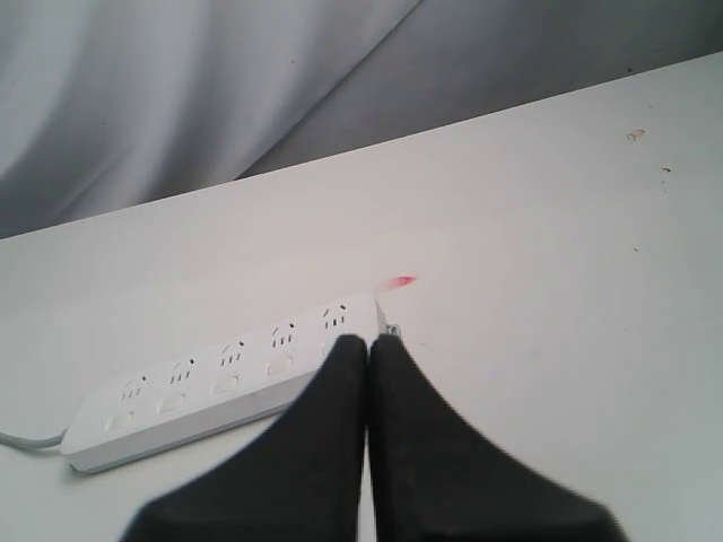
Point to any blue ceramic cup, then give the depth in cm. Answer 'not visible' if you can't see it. not visible
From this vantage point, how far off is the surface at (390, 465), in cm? 6.9
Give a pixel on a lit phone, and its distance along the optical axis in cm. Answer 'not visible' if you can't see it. not visible
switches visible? yes
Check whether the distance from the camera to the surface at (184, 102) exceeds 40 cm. yes
